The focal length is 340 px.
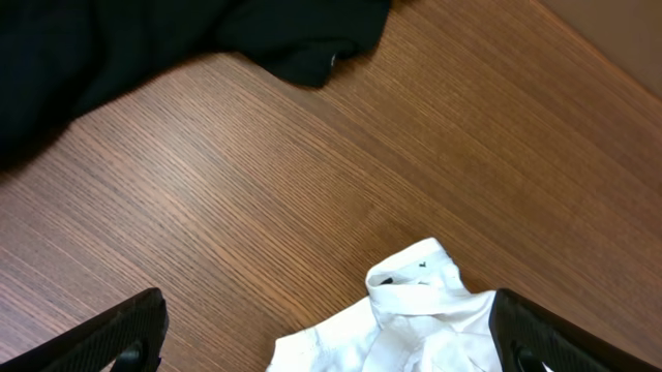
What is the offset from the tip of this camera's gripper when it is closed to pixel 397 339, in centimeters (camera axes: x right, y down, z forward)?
(4.2, 6.2, 11.5)

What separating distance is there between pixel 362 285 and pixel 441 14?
0.253 meters

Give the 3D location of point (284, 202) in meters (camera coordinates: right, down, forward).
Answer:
(-0.033, 0.011, 0.237)

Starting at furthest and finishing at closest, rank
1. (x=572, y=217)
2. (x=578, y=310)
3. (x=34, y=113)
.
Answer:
(x=572, y=217), (x=578, y=310), (x=34, y=113)

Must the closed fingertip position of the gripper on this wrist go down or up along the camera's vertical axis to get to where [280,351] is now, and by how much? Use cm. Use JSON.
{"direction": "down", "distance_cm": 6.8}

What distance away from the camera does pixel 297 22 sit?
0.249 m

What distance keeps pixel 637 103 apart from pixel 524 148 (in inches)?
5.87

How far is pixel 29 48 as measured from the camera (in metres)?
0.209

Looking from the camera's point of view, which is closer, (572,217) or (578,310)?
(578,310)

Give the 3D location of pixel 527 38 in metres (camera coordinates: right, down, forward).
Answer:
(0.189, -0.144, 0.322)

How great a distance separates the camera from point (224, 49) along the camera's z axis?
256 mm

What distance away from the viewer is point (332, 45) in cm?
25.0

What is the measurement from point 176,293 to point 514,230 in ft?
0.831

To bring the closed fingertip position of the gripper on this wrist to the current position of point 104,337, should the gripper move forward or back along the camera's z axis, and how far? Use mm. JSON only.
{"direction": "back", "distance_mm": 25}

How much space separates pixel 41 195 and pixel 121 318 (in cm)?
18.9

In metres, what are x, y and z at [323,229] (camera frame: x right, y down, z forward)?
(-0.006, 0.030, 0.238)

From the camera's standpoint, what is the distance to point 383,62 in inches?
11.13

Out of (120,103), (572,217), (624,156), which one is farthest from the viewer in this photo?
(624,156)

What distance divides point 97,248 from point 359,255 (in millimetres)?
168

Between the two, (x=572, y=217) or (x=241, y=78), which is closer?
(x=241, y=78)

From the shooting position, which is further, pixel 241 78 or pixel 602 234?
pixel 602 234

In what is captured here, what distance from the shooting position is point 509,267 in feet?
0.851

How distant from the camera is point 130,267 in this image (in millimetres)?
208

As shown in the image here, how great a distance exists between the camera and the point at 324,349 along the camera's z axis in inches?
8.27

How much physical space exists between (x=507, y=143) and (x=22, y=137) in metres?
0.352

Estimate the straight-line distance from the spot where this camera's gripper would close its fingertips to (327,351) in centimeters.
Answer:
13.4

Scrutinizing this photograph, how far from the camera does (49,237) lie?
203mm
